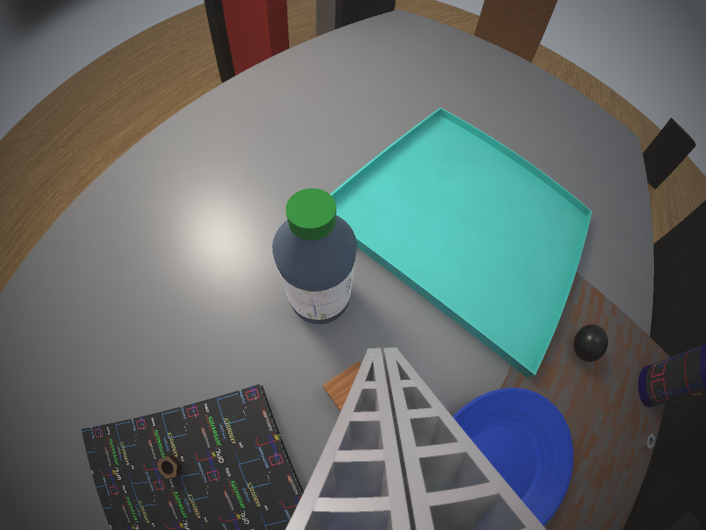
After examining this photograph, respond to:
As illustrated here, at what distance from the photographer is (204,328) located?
0.915 ft

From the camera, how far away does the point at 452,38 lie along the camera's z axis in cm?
65.1

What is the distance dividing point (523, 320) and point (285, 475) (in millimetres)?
280

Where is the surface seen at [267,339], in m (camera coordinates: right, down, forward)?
(-0.081, 0.070, 0.280)

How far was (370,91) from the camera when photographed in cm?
47.5

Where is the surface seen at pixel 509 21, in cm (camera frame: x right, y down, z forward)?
(101.6, -158.4, 137.9)

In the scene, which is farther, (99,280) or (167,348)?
(99,280)

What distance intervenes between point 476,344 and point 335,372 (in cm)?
14.3

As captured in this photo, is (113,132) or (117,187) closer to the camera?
(117,187)

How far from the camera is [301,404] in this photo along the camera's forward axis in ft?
0.83

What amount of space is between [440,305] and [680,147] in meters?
2.69

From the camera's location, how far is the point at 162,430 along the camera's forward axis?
216 millimetres

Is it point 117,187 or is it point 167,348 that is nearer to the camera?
point 167,348

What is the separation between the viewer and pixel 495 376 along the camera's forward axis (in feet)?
0.90

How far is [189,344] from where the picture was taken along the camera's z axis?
0.27m

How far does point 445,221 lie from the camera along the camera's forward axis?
1.144ft

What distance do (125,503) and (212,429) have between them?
13.7 cm

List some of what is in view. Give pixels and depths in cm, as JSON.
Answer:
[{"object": "plate", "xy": [523, 445], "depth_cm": 23.5}, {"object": "book", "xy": [213, 459], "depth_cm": 21.1}, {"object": "nut", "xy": [165, 469], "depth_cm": 19.5}, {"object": "ball", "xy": [590, 343], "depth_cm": 25.3}, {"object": "bottle", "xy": [315, 256], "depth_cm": 19.3}, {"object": "tray", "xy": [471, 233], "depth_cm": 34.4}]
